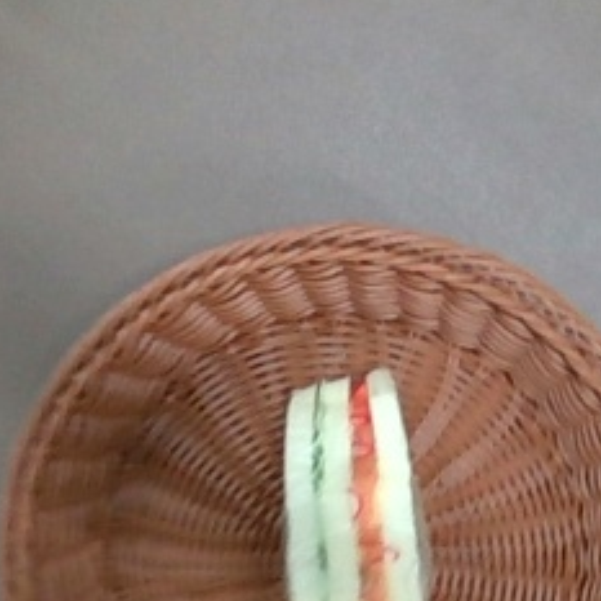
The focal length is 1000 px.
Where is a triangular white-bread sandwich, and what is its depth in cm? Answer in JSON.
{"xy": [354, 537], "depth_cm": 38.1}
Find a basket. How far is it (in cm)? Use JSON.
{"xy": [143, 499], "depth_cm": 46.2}
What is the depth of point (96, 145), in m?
0.45
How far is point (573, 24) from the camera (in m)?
0.43
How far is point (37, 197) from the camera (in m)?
0.45
